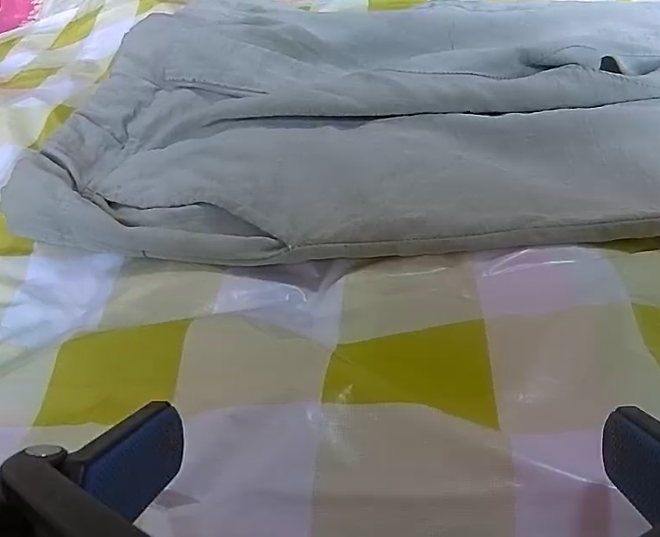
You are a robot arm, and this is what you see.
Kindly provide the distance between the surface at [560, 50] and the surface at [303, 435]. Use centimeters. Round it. 28 cm.
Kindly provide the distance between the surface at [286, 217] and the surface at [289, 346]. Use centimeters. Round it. 8 cm.
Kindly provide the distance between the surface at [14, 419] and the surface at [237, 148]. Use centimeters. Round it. 18 cm.
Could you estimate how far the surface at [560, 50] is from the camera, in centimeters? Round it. 35 cm.
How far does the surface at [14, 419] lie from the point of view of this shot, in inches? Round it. 9 in.
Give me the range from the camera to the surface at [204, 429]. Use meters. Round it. 0.20 m.
